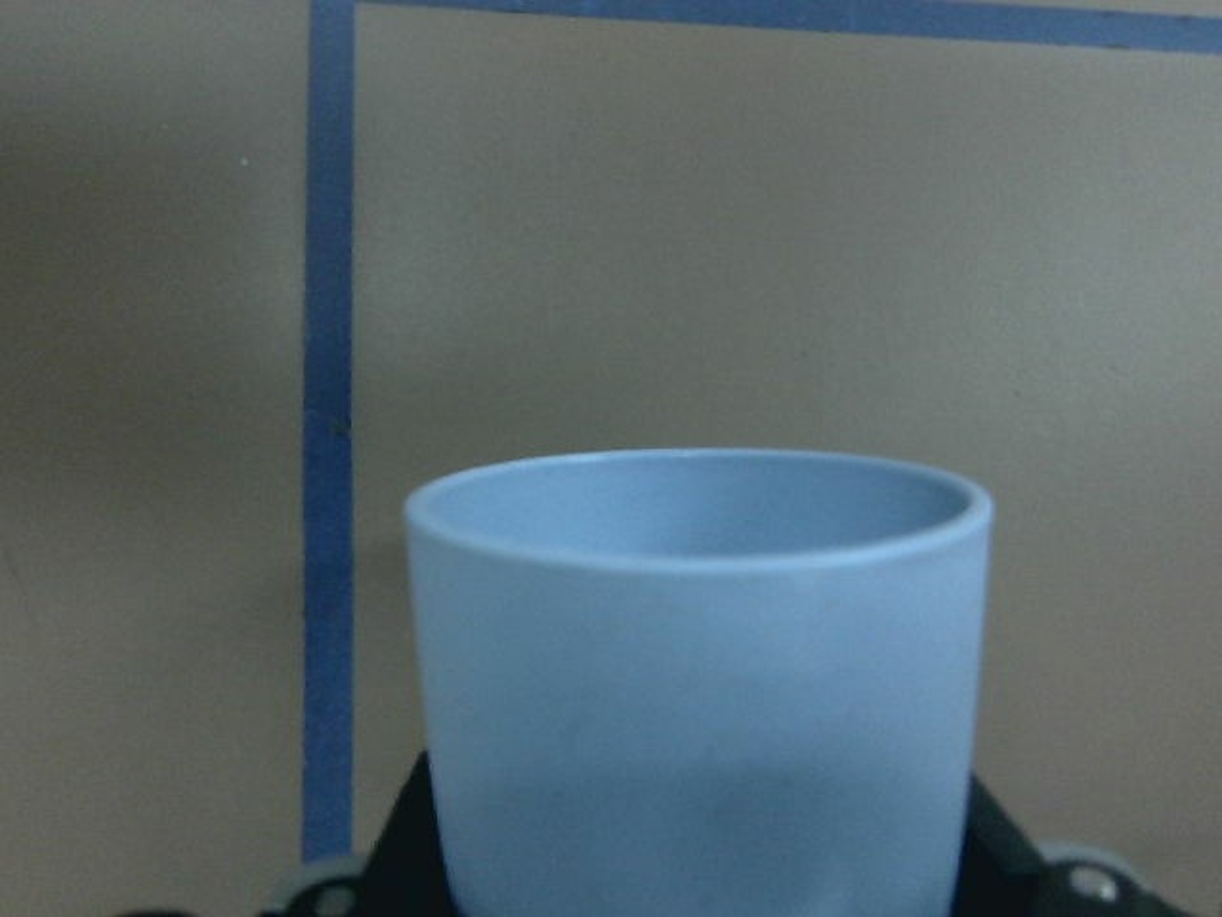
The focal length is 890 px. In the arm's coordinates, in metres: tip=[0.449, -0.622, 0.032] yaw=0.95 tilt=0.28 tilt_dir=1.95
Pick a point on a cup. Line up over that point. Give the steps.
Cup: pixel (701, 658)
Spot straight below the gripper: (680, 781)
Offset right in the image: about -0.005 m (as if seen from straight overhead; perspective puts the point's pixel right of the landing spot)
Offset up in the image: about 0.025 m
Image right, in the arm's axes = (cos(yaw), sin(yaw)) = (cos(0.95), sin(0.95)) = (0.582, 0.813)
Image up, in the arm's axes = (-sin(yaw), cos(yaw)) = (-0.813, 0.582)
Move = offset right * image right + offset up * image up = -0.005 * (0.582, 0.813) + 0.025 * (-0.813, 0.582) = (-0.023, 0.010) m
New position = tip + move = (0.449, -0.622) + (-0.023, 0.010) = (0.426, -0.612) m
Length of the move = sqrt((-0.023)^2 + 0.010^2) = 0.025 m
Lined up before the move (within 0.02 m)? 0.025 >= 0.02, so no
